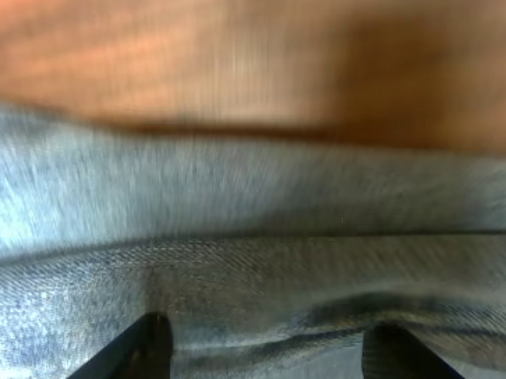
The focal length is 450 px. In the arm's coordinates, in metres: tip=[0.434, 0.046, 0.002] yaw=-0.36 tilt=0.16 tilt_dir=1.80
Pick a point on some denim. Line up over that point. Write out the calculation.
Denim: at (25, 226)
Where the gripper would land: (266, 322)
Offset right in the picture: about -0.055 m
Offset up in the picture: about 0.019 m
Picture right, in the arm's axes = (cos(yaw), sin(yaw)) = (cos(-0.36), sin(-0.36)) = (0.936, -0.352)
Picture up, in the arm's axes = (-sin(yaw), cos(yaw)) = (0.352, 0.936)
Move = offset right * picture right + offset up * picture up = -0.055 * (0.936, -0.352) + 0.019 * (0.352, 0.936) = (-0.045, 0.037) m
New position = tip + move = (0.434, 0.046) + (-0.045, 0.037) = (0.389, 0.083) m
Length of the move = sqrt((-0.045)^2 + 0.037^2) = 0.058 m
Lined up before moving (within 0.02 m)? 0.058 >= 0.02, so no
